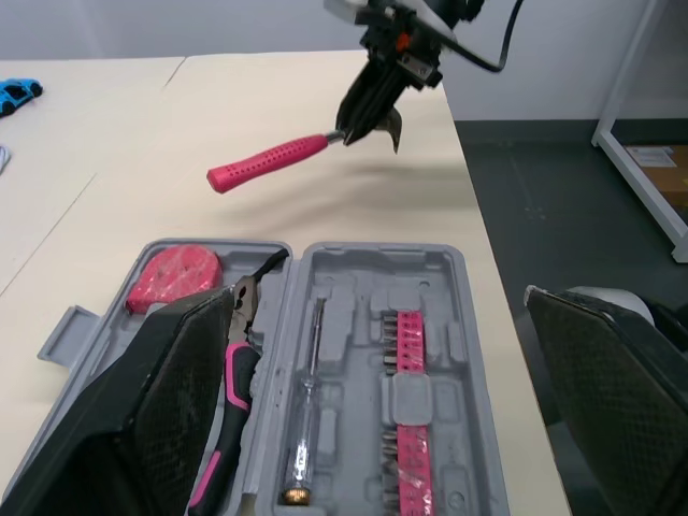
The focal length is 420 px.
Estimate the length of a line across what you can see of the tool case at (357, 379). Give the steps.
True span ≈ 13.7 cm
Edge pixels: (253, 379), (485, 379)
Span in the image = 485 - 253 = 232 px
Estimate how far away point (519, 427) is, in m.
0.240
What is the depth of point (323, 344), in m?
0.268
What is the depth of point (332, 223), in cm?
36.9
